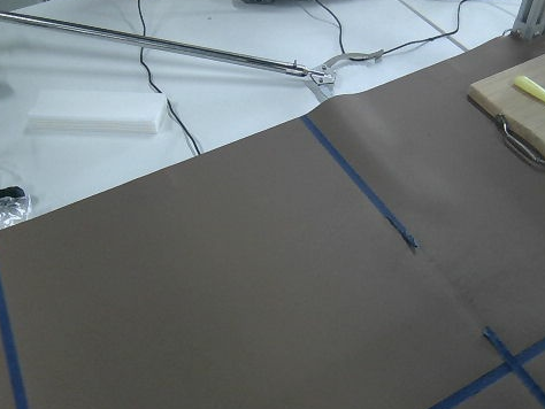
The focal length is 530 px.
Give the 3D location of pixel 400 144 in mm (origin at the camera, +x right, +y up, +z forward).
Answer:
(160, 75, 666)

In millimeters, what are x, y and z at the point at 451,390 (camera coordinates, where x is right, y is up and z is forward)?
(158, -165, 458)

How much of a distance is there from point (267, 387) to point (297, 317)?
75mm

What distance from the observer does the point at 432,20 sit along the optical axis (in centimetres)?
103.4

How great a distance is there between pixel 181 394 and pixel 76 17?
0.881 meters

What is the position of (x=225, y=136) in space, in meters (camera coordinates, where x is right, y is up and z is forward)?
(-0.073, 0.107, 0.856)

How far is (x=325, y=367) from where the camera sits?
1.574 feet

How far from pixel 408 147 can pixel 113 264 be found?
1.224 feet

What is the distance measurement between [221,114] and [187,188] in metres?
0.284

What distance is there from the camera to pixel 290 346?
49.6 centimetres

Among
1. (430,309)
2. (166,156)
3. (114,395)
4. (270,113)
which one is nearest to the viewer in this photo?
(114,395)

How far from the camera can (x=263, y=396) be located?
0.466m

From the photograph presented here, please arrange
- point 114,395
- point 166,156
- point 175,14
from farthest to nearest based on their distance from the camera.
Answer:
point 175,14 → point 166,156 → point 114,395

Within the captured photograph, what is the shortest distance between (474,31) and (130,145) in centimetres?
66.0

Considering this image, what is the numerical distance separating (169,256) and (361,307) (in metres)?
0.209

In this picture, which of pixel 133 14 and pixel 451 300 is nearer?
pixel 451 300

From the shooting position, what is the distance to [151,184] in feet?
2.108

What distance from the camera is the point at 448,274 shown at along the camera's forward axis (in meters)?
0.537

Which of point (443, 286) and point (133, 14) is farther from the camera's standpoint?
point (133, 14)

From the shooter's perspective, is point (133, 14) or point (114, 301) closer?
point (114, 301)

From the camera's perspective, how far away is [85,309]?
53.6 cm

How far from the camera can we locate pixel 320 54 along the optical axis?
0.978m

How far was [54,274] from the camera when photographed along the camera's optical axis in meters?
0.566
